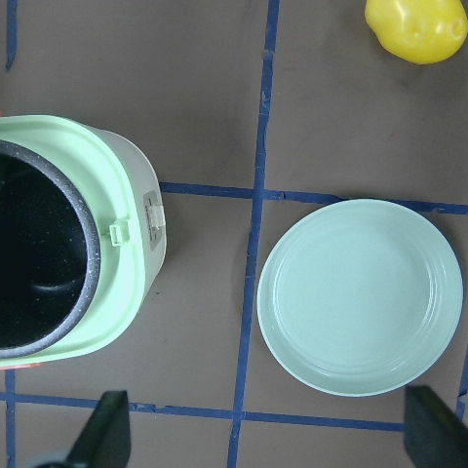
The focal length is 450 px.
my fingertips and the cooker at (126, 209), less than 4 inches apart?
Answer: no
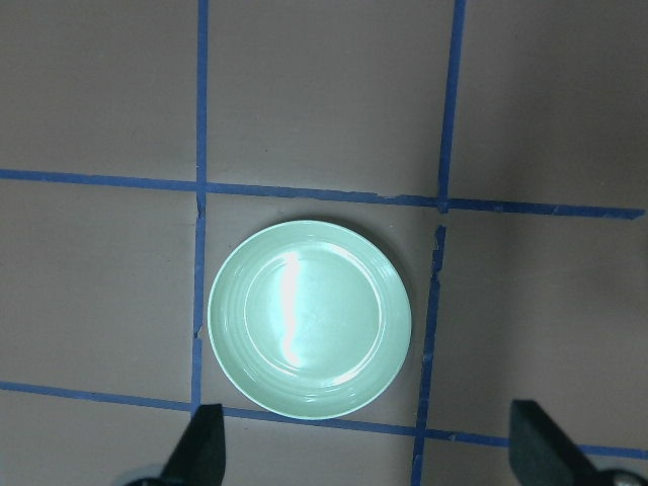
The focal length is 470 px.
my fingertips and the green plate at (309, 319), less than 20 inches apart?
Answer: yes
